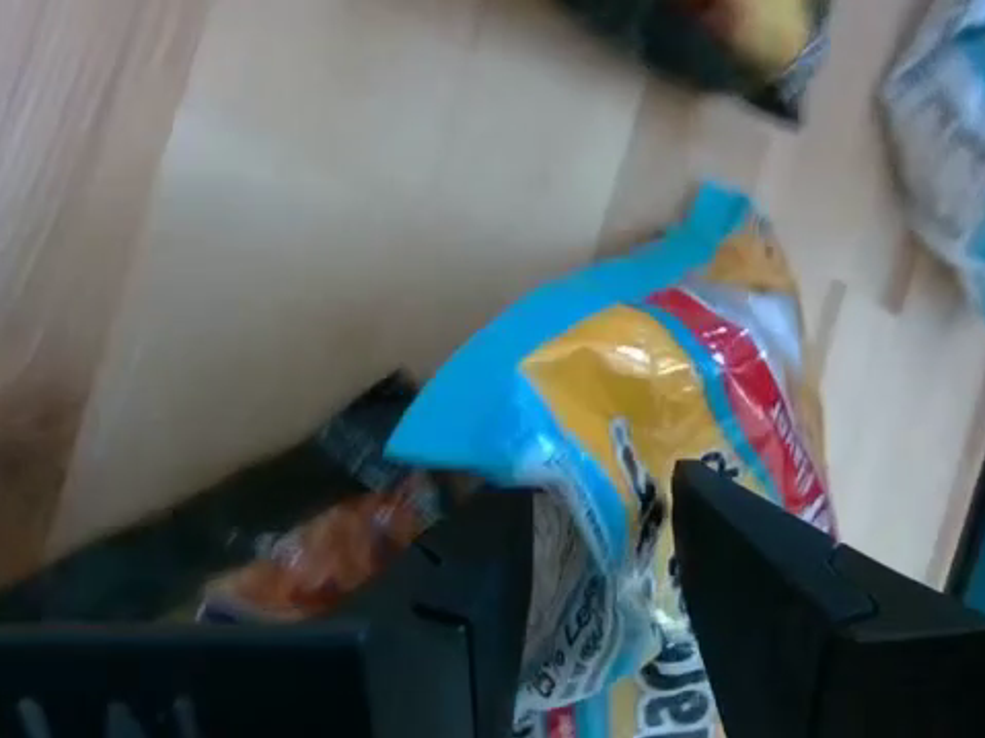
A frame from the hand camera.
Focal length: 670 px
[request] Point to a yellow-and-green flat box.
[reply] No yellow-and-green flat box visible
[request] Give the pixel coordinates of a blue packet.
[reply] (669, 391)
